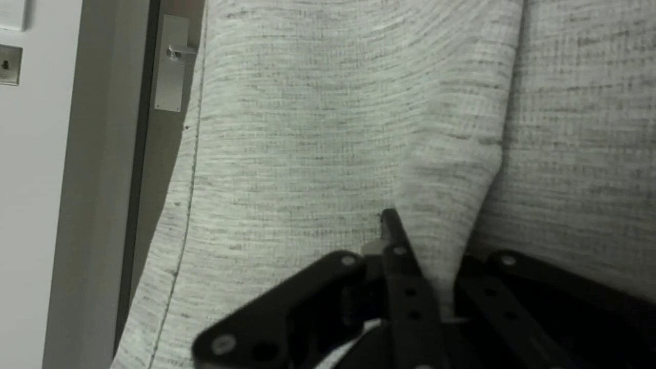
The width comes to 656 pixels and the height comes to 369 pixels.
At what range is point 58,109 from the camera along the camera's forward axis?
1243 mm

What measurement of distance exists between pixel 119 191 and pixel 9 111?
0.46 m

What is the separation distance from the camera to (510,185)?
0.434 ft

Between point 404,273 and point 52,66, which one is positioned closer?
point 404,273

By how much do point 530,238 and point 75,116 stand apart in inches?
59.03

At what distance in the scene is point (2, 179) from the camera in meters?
1.19

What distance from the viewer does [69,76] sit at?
1.25 metres

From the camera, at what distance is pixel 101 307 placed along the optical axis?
1.52m

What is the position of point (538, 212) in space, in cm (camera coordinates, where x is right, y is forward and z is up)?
(7.1, 12.8, -0.9)

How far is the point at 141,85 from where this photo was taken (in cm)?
160.3

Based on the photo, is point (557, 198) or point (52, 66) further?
point (52, 66)

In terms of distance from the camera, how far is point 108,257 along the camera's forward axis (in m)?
1.52

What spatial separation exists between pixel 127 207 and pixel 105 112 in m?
0.42

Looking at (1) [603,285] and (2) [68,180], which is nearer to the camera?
(1) [603,285]

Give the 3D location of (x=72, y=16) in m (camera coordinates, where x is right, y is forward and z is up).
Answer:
(-0.859, 1.257, 0.568)

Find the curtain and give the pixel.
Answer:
[287,153]

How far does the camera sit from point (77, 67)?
1.26 meters

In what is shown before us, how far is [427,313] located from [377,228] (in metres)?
0.09
